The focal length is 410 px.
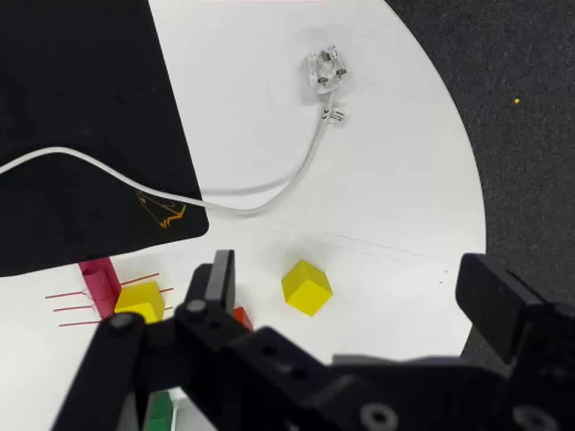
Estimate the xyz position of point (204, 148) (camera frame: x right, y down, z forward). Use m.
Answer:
(-0.103, -0.083, 0.504)

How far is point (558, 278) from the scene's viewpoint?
64.34 inches

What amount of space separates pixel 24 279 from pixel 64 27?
33.9cm

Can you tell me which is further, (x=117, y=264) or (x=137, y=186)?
(x=117, y=264)

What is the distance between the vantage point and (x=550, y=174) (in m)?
1.423

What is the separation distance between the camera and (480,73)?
1.238m

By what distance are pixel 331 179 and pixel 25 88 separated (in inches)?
14.85

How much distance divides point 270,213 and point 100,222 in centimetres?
22.4

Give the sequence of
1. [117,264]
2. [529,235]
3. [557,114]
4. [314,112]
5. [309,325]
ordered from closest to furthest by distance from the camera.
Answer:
1. [314,112]
2. [117,264]
3. [309,325]
4. [557,114]
5. [529,235]

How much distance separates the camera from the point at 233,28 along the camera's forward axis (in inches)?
17.70

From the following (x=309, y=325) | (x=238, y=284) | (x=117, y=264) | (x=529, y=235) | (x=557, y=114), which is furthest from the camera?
(x=529, y=235)

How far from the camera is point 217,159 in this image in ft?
1.677

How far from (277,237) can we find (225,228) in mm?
73

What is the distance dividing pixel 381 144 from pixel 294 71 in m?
0.146

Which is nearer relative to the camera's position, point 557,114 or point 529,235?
point 557,114

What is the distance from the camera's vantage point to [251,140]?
507 mm

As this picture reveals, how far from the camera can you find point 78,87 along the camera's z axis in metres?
0.450

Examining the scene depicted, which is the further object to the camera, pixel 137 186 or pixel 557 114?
pixel 557 114

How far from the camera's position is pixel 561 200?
1.477 meters

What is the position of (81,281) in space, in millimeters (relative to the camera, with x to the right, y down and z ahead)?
(-291, 92, 562)

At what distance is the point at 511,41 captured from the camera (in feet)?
3.966

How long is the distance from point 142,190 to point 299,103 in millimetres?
226

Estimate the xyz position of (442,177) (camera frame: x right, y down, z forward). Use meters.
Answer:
(0.208, -0.051, 0.566)
